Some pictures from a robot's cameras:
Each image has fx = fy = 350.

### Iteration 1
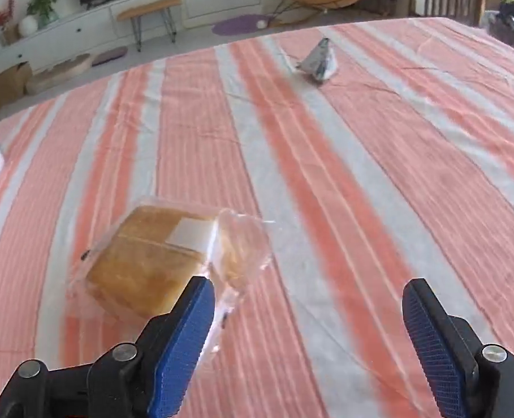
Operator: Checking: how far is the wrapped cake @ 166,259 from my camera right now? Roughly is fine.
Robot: 17 centimeters

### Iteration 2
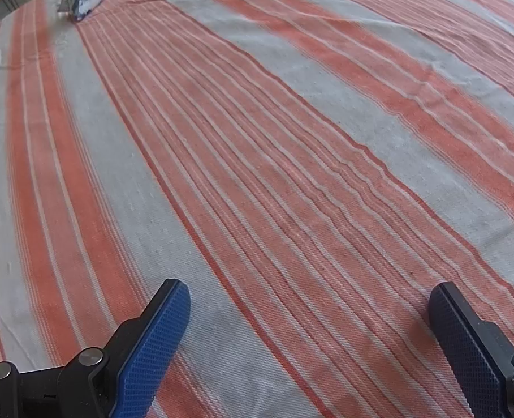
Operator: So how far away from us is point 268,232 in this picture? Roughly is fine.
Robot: 13 centimeters
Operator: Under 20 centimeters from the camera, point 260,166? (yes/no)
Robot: yes

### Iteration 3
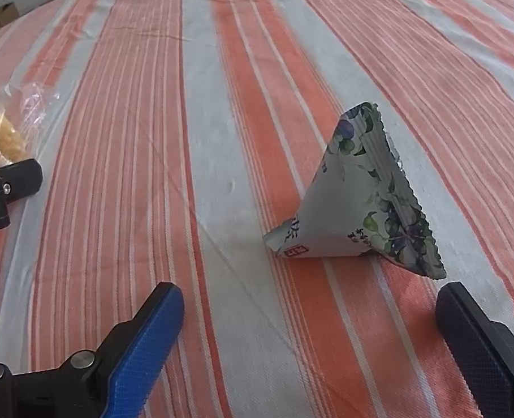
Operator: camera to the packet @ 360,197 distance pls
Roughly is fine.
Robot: 10 centimeters
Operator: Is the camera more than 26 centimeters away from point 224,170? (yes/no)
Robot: no
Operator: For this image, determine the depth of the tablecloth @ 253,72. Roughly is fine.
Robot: 20 centimeters
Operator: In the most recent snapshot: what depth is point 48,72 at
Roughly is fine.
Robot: 25 centimeters
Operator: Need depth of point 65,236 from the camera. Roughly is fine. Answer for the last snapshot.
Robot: 15 centimeters
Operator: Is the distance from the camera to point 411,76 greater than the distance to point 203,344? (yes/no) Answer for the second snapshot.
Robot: yes
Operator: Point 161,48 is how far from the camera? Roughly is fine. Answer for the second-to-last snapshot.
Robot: 22 centimeters
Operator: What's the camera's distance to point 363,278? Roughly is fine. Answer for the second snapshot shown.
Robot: 12 centimeters
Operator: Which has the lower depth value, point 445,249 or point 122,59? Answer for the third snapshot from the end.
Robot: point 445,249
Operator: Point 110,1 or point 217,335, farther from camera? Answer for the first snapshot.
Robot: point 110,1
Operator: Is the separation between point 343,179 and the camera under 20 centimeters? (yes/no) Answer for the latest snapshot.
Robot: yes
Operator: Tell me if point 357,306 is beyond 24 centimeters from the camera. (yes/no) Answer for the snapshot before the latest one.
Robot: no
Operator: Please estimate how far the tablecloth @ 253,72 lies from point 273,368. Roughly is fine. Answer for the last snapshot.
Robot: 16 centimeters
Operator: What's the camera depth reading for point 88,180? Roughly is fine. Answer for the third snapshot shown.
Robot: 17 centimeters
